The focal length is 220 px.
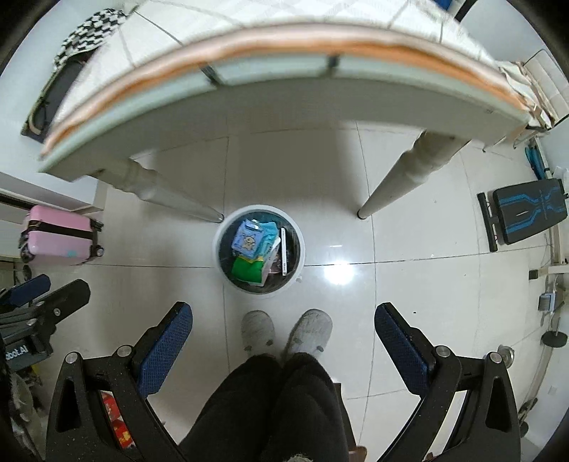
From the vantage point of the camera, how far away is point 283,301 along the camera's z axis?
0.775 m

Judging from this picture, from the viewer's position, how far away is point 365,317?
741 mm

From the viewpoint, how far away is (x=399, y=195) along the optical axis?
0.443 meters

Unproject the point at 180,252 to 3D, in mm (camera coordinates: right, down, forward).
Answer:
(-418, 47, 830)

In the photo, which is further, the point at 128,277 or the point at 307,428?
the point at 128,277

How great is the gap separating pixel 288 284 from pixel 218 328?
1.439 ft

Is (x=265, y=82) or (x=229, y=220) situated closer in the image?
(x=265, y=82)

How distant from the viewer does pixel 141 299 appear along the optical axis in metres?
0.826

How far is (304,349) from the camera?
2.182 ft

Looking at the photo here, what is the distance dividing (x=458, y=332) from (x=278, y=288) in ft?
2.867

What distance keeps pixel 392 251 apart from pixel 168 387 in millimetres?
1168

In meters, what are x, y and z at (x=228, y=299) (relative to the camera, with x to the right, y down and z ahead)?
(-0.204, 0.219, 0.793)

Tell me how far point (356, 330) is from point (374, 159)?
0.685 meters

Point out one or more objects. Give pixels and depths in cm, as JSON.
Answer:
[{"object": "table", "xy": [270, 89], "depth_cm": 14.1}, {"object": "green packet", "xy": [246, 268], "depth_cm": 56.6}, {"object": "white flat box", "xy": [283, 254], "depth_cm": 61.2}, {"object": "white round trash bin", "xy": [301, 256], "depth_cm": 52.8}, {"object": "blue cartoon packet", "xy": [249, 242], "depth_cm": 58.7}]

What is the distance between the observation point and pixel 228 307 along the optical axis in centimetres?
78.9

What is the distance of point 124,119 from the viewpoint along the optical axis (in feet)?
0.459

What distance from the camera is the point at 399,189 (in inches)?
16.54

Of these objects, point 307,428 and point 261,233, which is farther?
point 261,233
